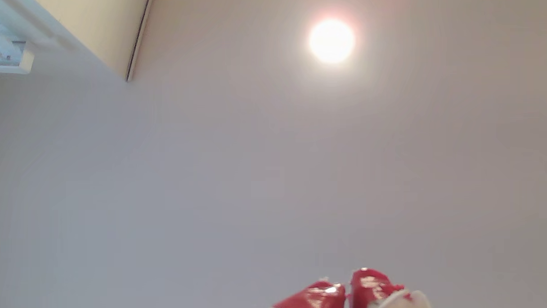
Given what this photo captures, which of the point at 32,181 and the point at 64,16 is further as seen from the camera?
the point at 32,181

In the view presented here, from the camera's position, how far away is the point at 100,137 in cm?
107.8

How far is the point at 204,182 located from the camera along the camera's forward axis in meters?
1.02

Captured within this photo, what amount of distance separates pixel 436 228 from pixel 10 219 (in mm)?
888

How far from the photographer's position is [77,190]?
3.518 ft

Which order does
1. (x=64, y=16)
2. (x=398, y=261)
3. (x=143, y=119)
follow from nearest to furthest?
(x=64, y=16) < (x=398, y=261) < (x=143, y=119)

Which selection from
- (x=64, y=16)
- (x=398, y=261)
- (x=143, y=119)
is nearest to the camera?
(x=64, y=16)

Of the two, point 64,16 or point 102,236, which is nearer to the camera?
point 64,16

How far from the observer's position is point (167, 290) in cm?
100.2

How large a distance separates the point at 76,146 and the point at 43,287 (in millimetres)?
311

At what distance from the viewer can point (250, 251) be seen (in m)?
0.98

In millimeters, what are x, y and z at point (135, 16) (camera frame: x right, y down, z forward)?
(-271, -269, 1022)

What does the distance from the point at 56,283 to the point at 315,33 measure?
2.385 feet

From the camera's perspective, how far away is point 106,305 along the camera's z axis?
1023 mm

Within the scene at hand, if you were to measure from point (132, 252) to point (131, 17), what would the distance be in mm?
452

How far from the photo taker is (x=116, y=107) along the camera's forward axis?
1.08 metres

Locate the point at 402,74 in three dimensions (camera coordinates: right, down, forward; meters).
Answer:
(0.233, -0.147, 0.984)

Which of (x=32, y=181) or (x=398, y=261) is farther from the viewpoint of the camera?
(x=32, y=181)

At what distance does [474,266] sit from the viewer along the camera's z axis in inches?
35.64

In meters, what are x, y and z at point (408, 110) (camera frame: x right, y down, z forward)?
(0.240, -0.080, 0.971)

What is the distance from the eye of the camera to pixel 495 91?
3.111ft

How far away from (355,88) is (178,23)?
37.9 cm

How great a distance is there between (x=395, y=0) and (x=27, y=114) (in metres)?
0.82
